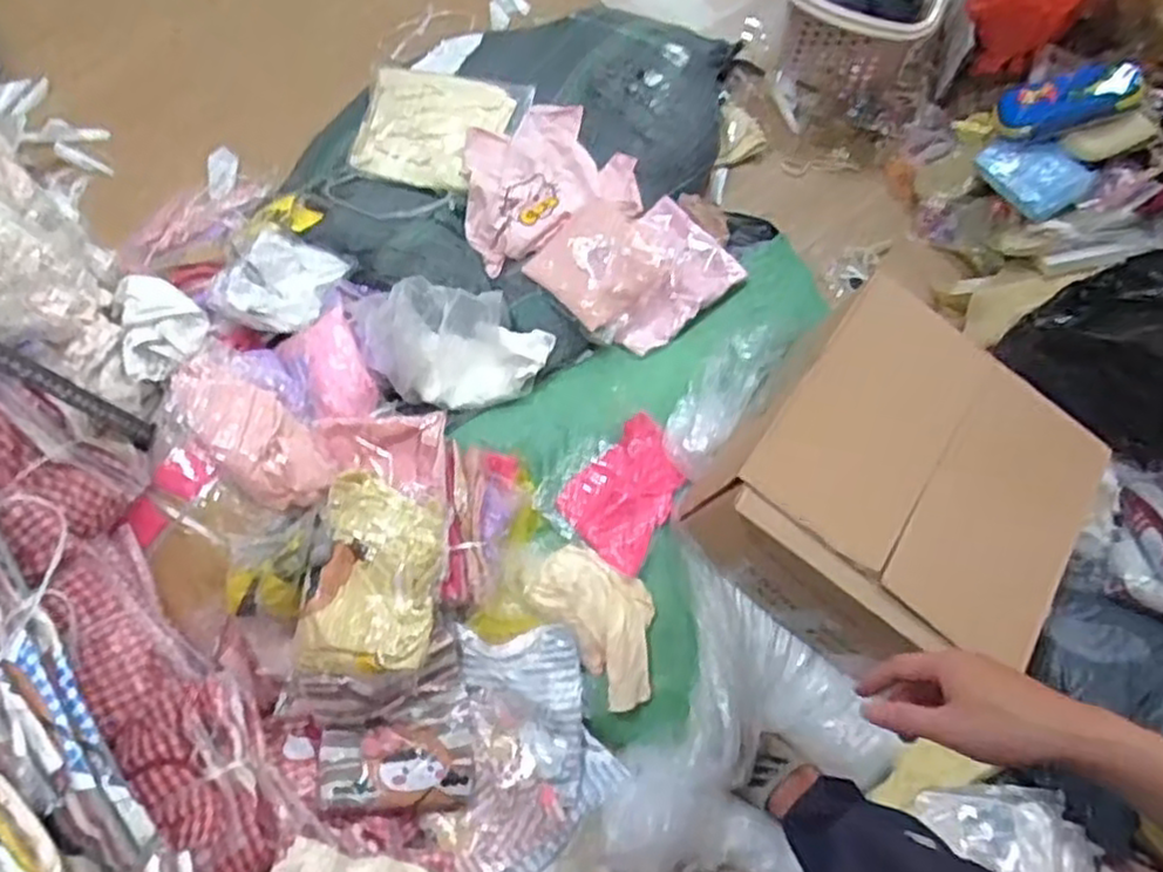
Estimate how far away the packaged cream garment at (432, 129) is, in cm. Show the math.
Edge pixels: (370, 94), (509, 128)
True span ≈ 27.5 cm
Span in pixels = sqrt((509 - 370)^2 + (128 - 94)^2) = 143 px
Focal length ≈ 800 px
Distance from the camera = focal length * true span / span in pixels = 800 * 27.5 / 143 = 153.8 cm
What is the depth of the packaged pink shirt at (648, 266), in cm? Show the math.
Edge pixels: (570, 218), (684, 328)
True span ≈ 27.7 cm
Span in pixels = sqrt((684 - 570)^2 + (328 - 218)^2) = 158 px
Distance from the camera = focal length * true span / span in pixels = 800 * 27.7 / 158 = 140.3 cm
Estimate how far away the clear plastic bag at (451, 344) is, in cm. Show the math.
Edge pixels: (349, 308), (553, 347)
True span ≈ 34.3 cm
Span in pixels = sqrt((553 - 349)^2 + (347 - 308)^2) = 208 px
Distance from the camera = focal length * true span / span in pixels = 800 * 34.3 / 208 = 131.9 cm
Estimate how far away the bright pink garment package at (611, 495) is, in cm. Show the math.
Edge pixels: (567, 526), (663, 430)
True span ≈ 21.2 cm
Span in pixels = sqrt((663 - 567)^2 + (526 - 430)^2) = 136 px
Distance from the camera = focal length * true span / span in pixels = 800 * 21.2 / 136 = 124.7 cm
